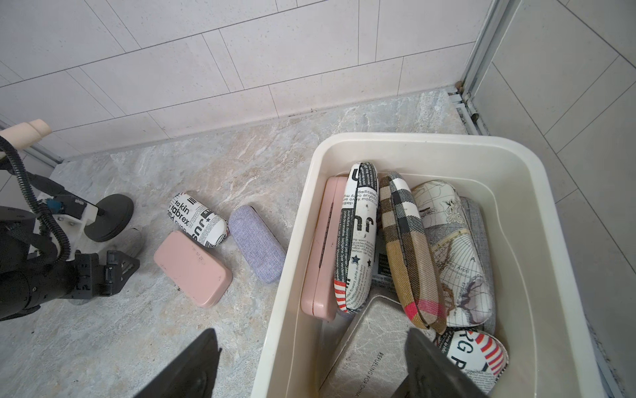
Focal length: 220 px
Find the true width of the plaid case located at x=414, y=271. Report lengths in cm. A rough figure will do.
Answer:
about 4cm
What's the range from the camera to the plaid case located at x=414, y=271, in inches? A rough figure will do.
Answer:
about 8in
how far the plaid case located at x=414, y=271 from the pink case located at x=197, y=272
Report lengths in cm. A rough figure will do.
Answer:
about 36cm
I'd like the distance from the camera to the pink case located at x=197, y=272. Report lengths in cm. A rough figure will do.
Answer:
about 40cm
